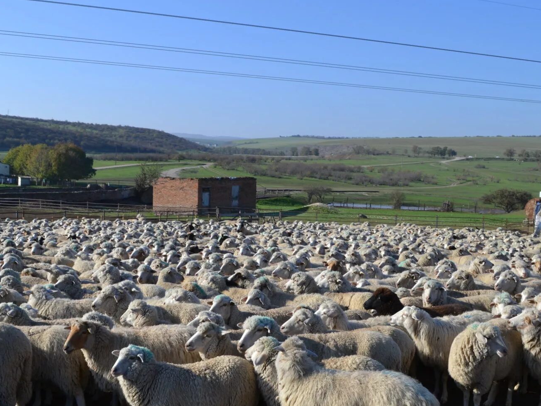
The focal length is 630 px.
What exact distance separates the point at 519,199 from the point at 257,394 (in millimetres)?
74447

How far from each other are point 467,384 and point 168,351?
3909 mm

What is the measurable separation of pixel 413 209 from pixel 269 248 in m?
48.5

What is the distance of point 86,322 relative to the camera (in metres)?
7.88

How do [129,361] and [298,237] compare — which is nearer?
[129,361]

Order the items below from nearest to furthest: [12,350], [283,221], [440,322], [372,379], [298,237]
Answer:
[372,379] → [12,350] → [440,322] → [298,237] → [283,221]

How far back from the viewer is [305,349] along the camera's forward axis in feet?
22.8

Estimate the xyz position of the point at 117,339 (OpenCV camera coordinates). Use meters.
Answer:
(-1.99, 1.78, 8.06)

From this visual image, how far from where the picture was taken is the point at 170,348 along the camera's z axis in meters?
8.25

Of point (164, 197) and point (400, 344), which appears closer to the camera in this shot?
point (400, 344)

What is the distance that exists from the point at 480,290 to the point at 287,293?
4.80m

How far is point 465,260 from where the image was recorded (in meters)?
22.1

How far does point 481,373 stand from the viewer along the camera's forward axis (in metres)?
8.11

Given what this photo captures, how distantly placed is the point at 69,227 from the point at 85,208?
1979 cm

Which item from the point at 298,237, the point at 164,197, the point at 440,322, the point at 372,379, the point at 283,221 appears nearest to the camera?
the point at 372,379

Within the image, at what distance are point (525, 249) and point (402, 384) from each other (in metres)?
23.9

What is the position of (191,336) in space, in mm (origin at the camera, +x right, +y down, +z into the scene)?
(-1068, 1795, 8406)

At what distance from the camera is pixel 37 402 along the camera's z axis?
847cm

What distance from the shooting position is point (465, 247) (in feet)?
86.0

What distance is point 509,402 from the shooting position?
864cm

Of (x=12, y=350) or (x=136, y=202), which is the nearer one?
(x=12, y=350)

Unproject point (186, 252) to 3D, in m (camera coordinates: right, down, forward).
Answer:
(-2.93, 1.73, 21.77)

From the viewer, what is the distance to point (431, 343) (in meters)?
9.02
